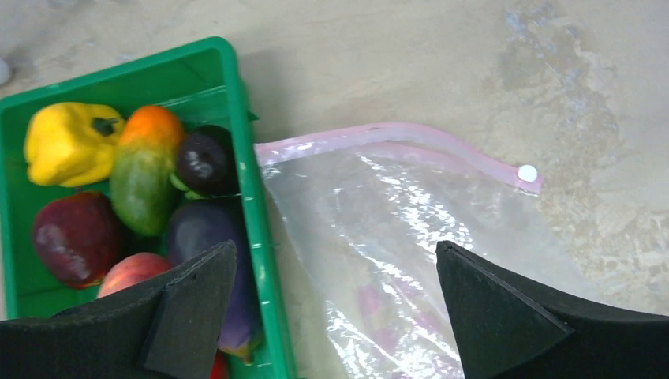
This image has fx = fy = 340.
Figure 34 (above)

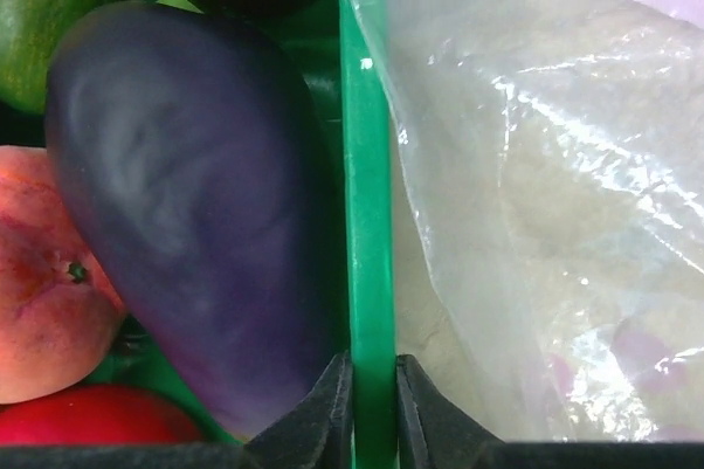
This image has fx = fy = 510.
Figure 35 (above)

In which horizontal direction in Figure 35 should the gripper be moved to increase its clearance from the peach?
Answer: Right
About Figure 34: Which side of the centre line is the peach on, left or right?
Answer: Left
